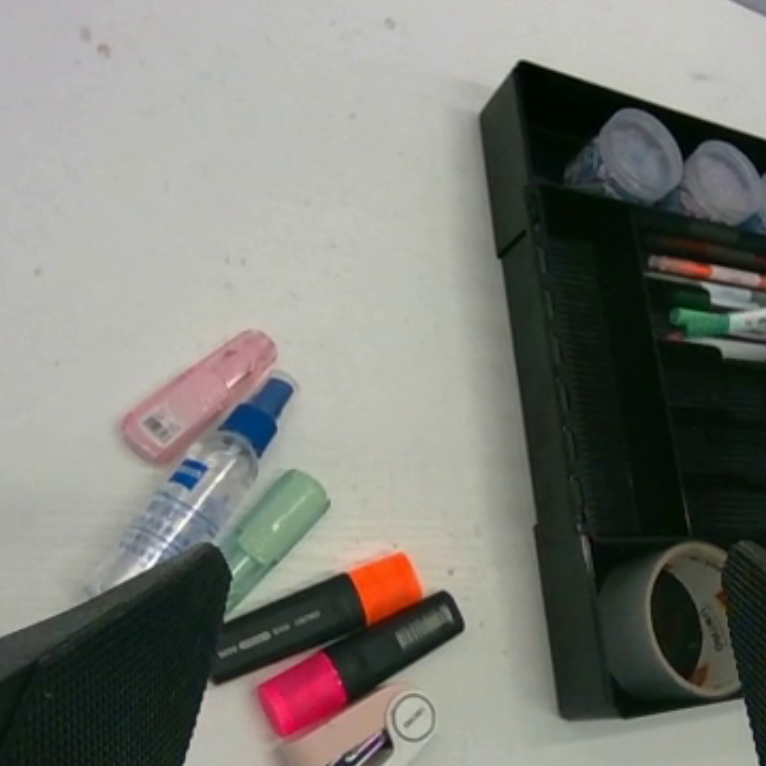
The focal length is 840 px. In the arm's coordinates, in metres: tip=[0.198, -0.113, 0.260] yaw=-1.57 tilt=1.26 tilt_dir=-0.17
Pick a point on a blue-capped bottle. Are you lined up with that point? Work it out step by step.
Blue-capped bottle: pixel (205, 487)
Spot straight below the gripper: (202, 712)
Gap right in the picture ≈ -0.016 m
Gap up in the picture ≈ 0.090 m
Picture right, in the arm's axes = (cos(yaw), sin(yaw)) = (cos(-1.57), sin(-1.57)) = (0.001, -1.000)
Picture up, in the arm's axes = (-sin(yaw), cos(yaw)) = (1.000, 0.001)
Move = gap right * picture right + gap up * picture up = -0.016 * (0.001, -1.000) + 0.090 * (1.000, 0.001) = (0.090, 0.016) m
Target = tip + move = (0.198, -0.113) + (0.090, 0.016) = (0.288, -0.097) m
Length of the move = sqrt(0.090^2 + 0.016^2) = 0.091 m
Lined up (within 0.02 m)? 0.091 >= 0.02, so no
